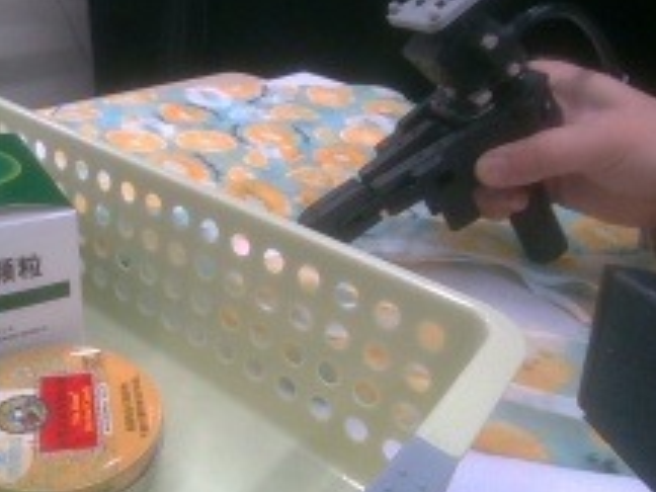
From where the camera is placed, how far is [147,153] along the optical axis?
48.1 centimetres

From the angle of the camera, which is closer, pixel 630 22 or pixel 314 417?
pixel 314 417

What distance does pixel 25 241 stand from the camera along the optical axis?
0.216 meters

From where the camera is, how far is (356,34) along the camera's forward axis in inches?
46.56

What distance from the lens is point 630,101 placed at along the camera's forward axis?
33.9 centimetres

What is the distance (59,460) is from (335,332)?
100 mm

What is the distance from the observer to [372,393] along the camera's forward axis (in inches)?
8.87

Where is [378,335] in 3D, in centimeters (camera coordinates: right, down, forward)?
(1.5, 2.9, 21.8)

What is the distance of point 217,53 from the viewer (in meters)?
1.484

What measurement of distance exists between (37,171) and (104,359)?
77mm

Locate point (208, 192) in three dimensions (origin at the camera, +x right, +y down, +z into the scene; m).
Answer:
(-0.045, -0.020, 0.242)

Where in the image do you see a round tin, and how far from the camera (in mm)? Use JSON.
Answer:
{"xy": [59, 432], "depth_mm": 201}

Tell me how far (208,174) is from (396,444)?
0.951 ft

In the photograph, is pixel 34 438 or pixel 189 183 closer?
pixel 34 438

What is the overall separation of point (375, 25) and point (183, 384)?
3.256ft

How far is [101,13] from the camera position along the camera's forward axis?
150.7cm

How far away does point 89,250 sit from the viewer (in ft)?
0.945

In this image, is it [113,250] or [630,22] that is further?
[630,22]
